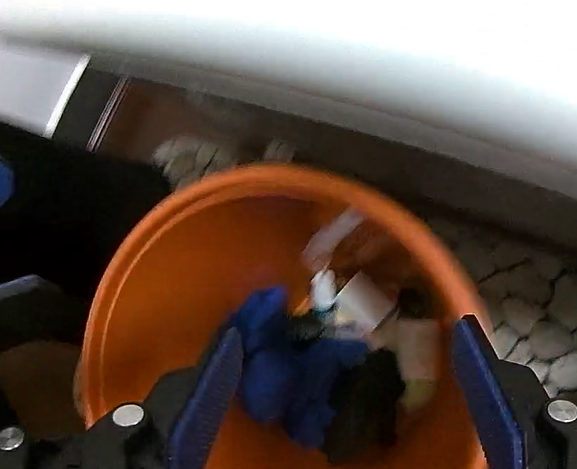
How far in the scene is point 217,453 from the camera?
1.019ft

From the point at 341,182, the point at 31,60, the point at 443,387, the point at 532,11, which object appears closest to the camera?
the point at 532,11

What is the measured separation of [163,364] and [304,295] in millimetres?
172

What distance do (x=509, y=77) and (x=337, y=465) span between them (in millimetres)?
361

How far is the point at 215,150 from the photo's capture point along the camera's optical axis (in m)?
0.56

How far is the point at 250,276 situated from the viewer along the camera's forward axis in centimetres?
36.7

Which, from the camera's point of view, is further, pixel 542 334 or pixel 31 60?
pixel 31 60

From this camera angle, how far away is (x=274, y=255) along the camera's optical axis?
1.193 feet

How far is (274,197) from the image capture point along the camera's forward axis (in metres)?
0.27

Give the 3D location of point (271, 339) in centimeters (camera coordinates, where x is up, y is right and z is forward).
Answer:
(-9.2, -1.6, 37.3)

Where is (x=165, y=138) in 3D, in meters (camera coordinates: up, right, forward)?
(0.139, -0.184, 0.610)

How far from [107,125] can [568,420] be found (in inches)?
28.85

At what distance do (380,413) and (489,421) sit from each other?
1.006 feet

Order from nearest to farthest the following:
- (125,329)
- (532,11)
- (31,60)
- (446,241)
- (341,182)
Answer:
1. (532,11)
2. (341,182)
3. (125,329)
4. (446,241)
5. (31,60)

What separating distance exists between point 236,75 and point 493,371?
0.427 ft

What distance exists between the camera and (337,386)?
376 mm

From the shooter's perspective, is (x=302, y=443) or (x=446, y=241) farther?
(x=446, y=241)

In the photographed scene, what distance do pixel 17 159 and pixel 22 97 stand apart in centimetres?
36.7

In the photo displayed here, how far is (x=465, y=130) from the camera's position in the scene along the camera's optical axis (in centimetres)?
11.8

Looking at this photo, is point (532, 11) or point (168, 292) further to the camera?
point (168, 292)

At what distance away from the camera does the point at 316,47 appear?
0.437 feet

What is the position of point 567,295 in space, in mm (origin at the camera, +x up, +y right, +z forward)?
(-66, 283, 372)

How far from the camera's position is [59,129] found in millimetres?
599
